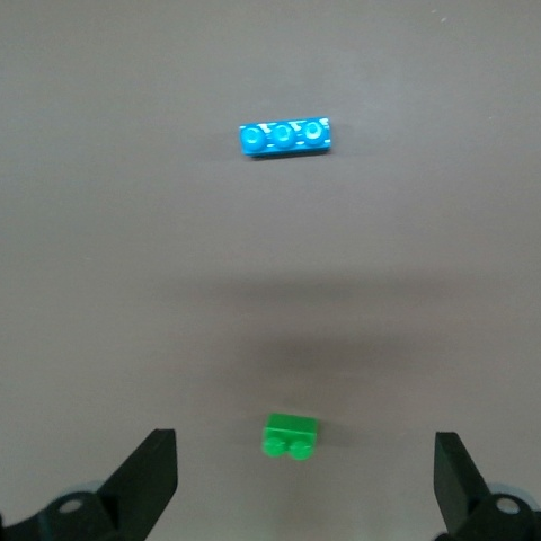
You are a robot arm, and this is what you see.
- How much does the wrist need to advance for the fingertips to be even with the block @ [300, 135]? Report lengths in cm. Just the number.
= 31.5
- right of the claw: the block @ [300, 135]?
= no
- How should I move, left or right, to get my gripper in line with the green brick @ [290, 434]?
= left
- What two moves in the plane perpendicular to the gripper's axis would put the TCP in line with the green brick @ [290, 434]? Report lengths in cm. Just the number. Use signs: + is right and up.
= [-4.5, -16.6]
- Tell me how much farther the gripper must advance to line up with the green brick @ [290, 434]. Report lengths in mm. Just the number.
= 360
